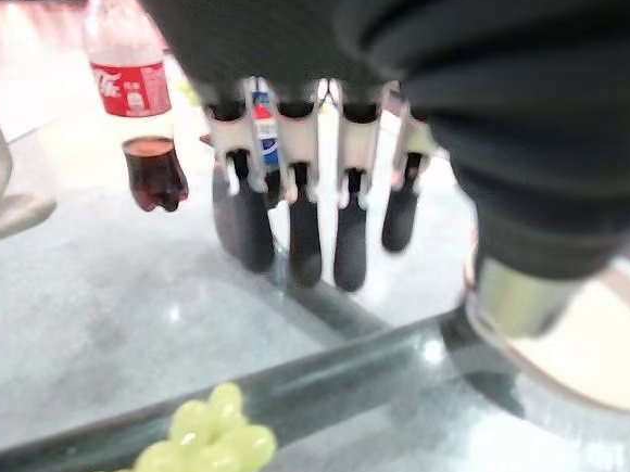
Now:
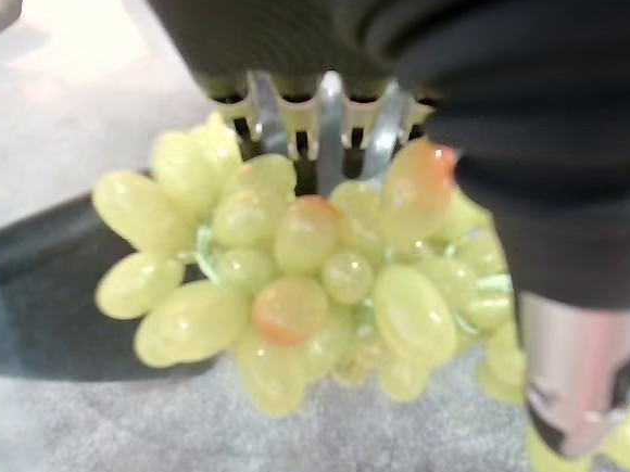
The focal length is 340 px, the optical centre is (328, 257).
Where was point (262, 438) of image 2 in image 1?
out of view
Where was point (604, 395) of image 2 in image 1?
on the gripper
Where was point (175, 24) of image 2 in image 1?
on the gripper
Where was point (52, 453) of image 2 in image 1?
out of view
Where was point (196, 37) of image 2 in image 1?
on the gripper
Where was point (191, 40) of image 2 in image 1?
on the gripper
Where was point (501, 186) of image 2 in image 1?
on the gripper
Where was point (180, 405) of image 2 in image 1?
out of view
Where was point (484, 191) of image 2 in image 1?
on the gripper
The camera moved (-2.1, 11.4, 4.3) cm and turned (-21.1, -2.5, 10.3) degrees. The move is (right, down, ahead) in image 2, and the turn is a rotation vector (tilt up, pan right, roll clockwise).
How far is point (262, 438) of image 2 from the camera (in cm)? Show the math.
Same point in image 1: out of view, so can't triangulate
Depth by eye ≈ 49.6 cm
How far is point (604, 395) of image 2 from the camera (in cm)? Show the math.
Same point in image 1: it moves with the camera, so can't triangulate
Depth by eye ≈ 6.4 cm
